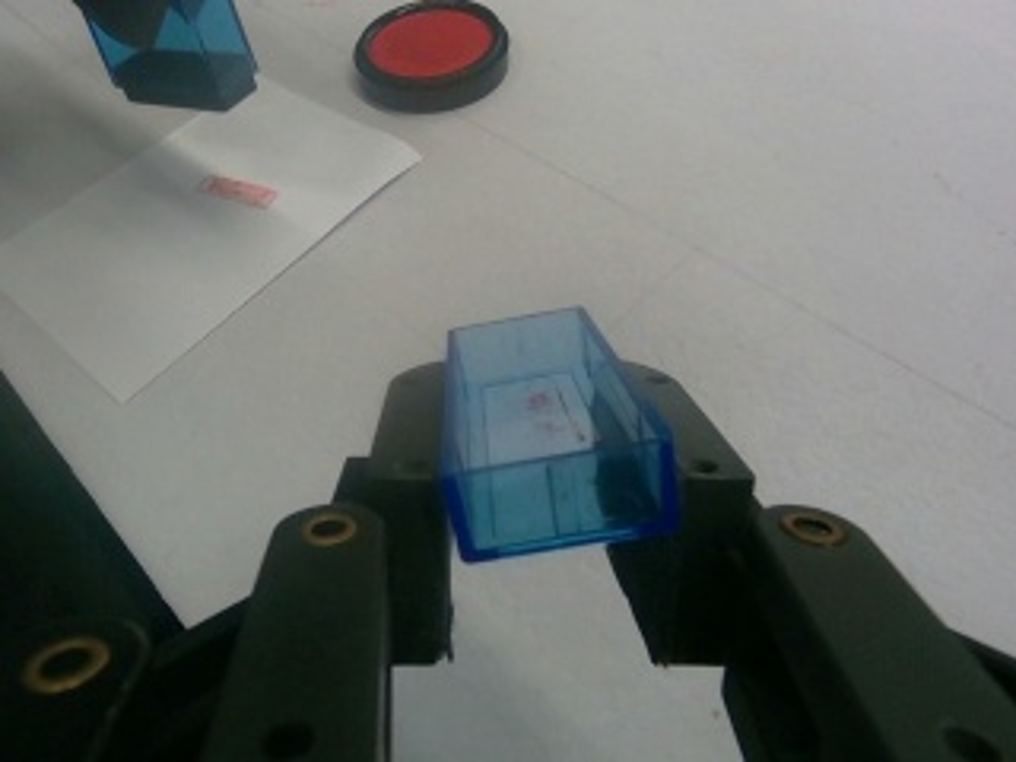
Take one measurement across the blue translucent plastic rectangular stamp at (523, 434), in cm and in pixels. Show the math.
Real size ≈ 2.5 cm
Endpoints: (442, 447), (656, 415)
Apparent size = √((656 − 442)² + (447 − 415)²) = 216 px
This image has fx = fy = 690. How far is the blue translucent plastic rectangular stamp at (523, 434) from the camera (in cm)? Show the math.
Distance = focal length × real size ÷ apparent size = 690 × 2.5 ÷ 216 = 8.0 cm
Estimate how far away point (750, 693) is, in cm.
7.0
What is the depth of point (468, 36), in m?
0.305
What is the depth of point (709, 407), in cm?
20.7
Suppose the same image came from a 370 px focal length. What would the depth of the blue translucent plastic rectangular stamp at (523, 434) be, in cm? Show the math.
Distance = focal length × real size ÷ apparent size = 370 × 2.5 ÷ 216 = 4.3 cm
